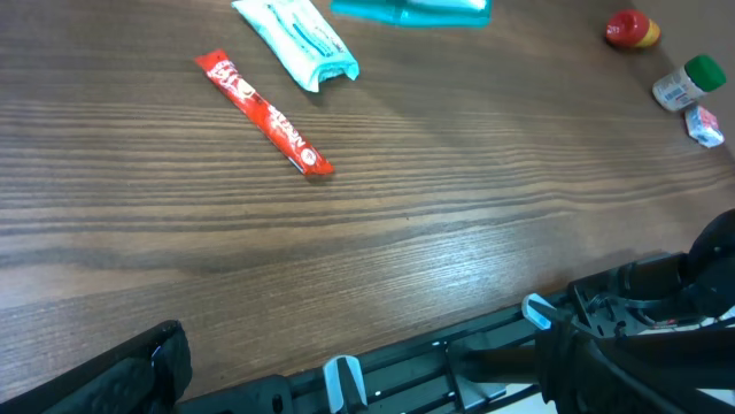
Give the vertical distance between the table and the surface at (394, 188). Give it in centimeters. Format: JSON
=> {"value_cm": 0.0}
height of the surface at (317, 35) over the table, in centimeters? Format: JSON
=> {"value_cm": 2.9}
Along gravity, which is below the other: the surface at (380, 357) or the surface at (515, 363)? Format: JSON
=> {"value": "surface at (380, 357)"}
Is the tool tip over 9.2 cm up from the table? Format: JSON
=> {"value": true}
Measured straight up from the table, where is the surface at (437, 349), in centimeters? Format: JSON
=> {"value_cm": 1.7}
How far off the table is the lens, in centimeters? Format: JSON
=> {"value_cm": 29.6}
